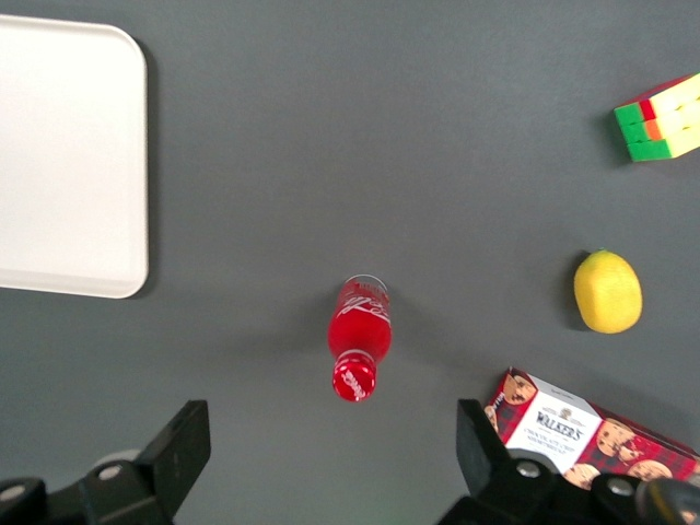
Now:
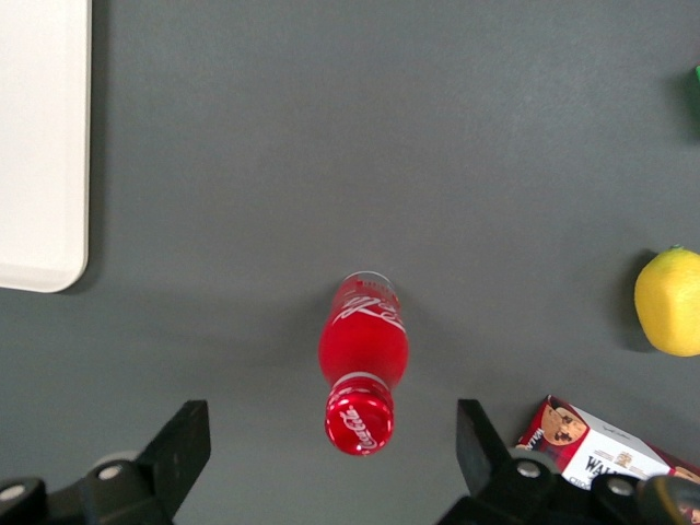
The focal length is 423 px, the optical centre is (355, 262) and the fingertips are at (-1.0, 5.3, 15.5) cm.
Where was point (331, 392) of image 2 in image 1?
[336, 362]
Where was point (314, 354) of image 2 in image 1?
[323, 338]
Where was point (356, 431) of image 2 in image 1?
[351, 386]
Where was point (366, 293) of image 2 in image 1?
[361, 294]
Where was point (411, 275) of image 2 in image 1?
[398, 276]
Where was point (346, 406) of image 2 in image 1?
[345, 370]
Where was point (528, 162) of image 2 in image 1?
[487, 185]
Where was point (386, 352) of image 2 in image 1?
[374, 336]
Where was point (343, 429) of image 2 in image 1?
[344, 385]
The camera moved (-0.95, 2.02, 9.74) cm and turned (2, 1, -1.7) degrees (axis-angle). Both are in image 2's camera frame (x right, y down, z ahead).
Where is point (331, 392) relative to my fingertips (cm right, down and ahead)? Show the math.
Same point in image 1: (336, 362)
Lens distortion: small
Corrected for the turn = (336, 362) rotated by (-2, -1, 1.7) degrees = (325, 377)
Shift in y = 377 - 392 = -15 px
Pixels from centre = 377 - 262 = 115 px
Depth = (focal length × move down - pixels from centre × move ahead) / shift = (423 × 2.02 - 115 × 9.74) / (-15) = (854.46 - 1120.1) / (-15) = -265.64 / (-15) = 17.7 cm
Right of the camera = (x - centre x) × depth / focal length = (331 - 355) × 17.7 / 423 = -1.0 cm
Down from the camera = (y - centre y) × depth / focal length = (392 - 262) × 17.7 / 423 = 5.4 cm
Offset = (right, down, depth) - fingertips = (-1.0, 5.4, 17.7) - (-1.0, 5.3, 15.5) = (0.0, 0.1, 2.2) cm
Would the fingertips close on that exact spot? no
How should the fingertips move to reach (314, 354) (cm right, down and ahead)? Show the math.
Same point in image 1: (323, 338)
Lens distortion: small
Corrected for the turn = (323, 338) rotated by (-2, -1, 1.7) degrees = (313, 352)
Shift in y = 352 - 354 = -2 px, too small to triangulate
Estimated depth ≈ 35.7 cm
Right of the camera = (x - centre x) × depth / focal length = (314 - 355) × 35.7 / 423 = -3.5 cm
Down from the camera = (y - centre y) × depth / focal length = (354 - 262) × 35.7 / 423 = 7.8 cm
Offset = (right, down, depth) - fingertips = (-3.5, 7.8, 35.7) - (-1.0, 5.3, 15.5) = (-2.5, 2.5, 20.2) cm
Would the fingertips close on that exact spot? no
